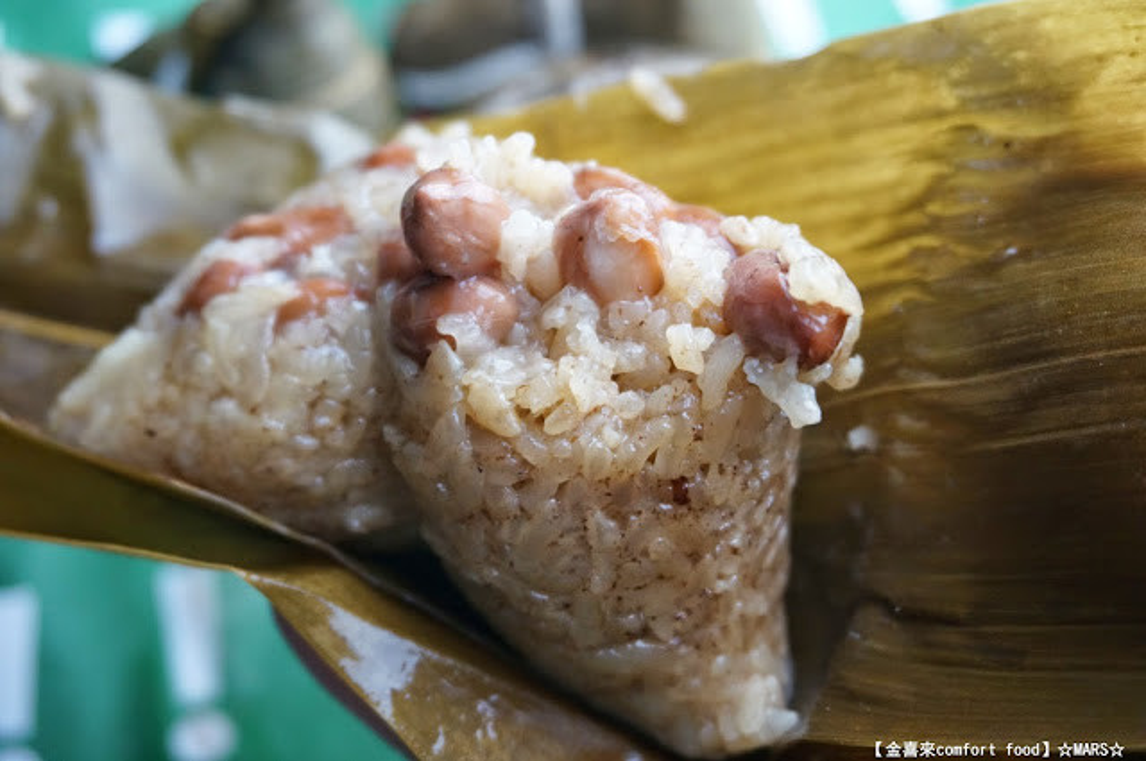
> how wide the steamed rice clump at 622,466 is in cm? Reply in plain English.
I'd say 5.0 cm.
